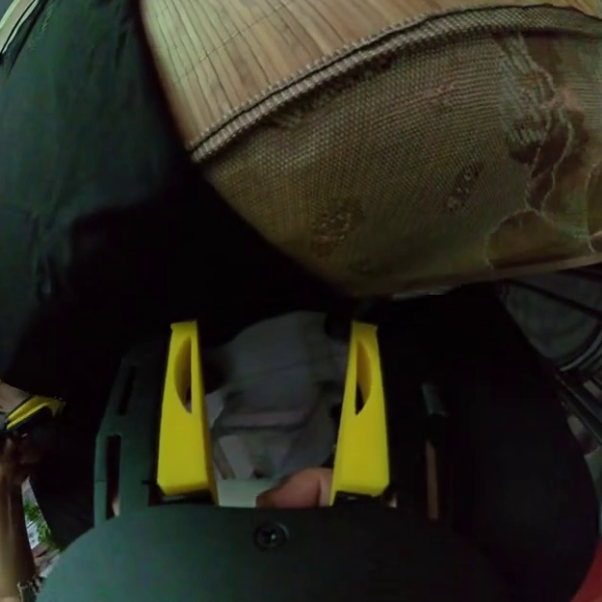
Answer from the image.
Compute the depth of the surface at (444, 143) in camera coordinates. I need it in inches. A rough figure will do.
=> 3 in.
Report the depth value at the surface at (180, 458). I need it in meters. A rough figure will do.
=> 0.06 m.
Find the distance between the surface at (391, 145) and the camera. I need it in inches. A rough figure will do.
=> 4 in.
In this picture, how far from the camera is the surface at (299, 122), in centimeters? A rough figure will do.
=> 8 cm.
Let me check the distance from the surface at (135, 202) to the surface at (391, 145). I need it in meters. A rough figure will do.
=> 0.11 m.
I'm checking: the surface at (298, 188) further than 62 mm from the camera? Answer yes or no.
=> Yes.
